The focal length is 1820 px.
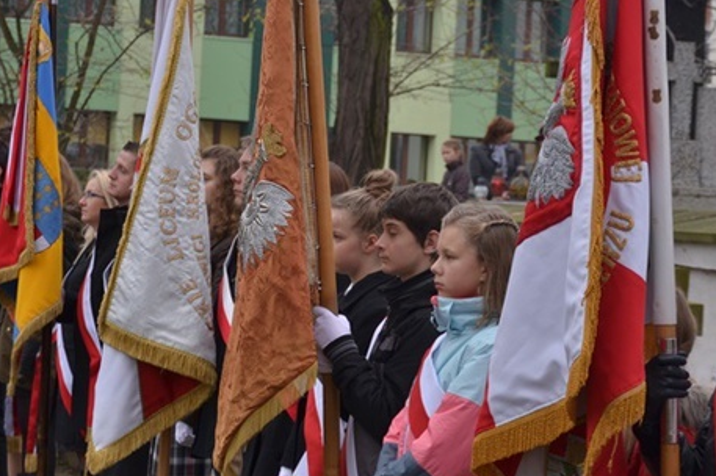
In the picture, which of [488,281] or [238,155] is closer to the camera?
[488,281]

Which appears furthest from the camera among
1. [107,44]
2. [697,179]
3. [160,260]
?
[107,44]

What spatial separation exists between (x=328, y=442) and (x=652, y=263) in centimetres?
136

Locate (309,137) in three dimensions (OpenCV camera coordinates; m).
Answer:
(-0.16, -0.33, 5.97)

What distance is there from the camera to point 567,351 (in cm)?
466

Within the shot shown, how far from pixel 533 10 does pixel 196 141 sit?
3368 cm

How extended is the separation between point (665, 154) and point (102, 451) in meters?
3.03

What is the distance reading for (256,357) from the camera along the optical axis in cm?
573

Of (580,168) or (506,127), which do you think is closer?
(580,168)

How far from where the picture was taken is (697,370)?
10310 mm

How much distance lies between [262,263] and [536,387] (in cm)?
133

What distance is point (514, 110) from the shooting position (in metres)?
42.1

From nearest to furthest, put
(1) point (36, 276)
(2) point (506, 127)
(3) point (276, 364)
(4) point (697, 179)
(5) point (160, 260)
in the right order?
1. (3) point (276, 364)
2. (5) point (160, 260)
3. (1) point (36, 276)
4. (4) point (697, 179)
5. (2) point (506, 127)

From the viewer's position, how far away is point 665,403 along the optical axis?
458 centimetres

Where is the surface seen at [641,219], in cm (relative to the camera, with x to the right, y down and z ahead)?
(73, -5, 468)

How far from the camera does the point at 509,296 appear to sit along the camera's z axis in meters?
4.77

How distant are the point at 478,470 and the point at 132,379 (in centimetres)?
233

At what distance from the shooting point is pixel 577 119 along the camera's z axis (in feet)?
15.6

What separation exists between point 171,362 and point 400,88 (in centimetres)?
2899

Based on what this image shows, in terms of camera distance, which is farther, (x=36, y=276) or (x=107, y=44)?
(x=107, y=44)

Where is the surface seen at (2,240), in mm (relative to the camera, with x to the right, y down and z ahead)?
(-1785, 12, 9109)

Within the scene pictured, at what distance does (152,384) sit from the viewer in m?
6.90

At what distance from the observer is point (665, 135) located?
15.6 feet
